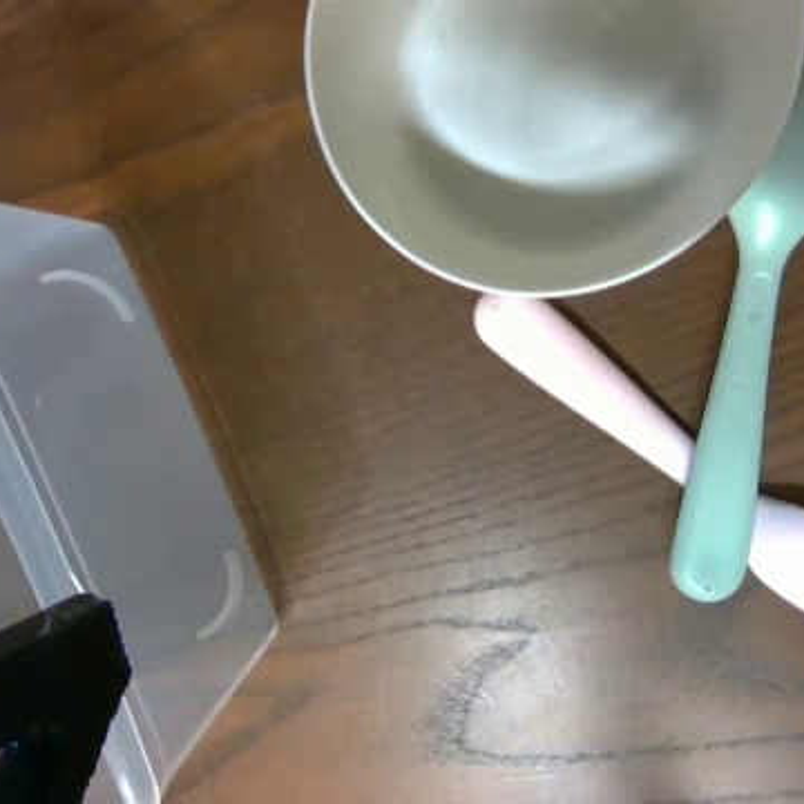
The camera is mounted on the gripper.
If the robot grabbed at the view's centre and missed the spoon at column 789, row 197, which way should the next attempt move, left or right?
right
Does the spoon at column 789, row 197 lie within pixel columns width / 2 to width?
yes
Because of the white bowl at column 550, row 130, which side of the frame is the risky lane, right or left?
right
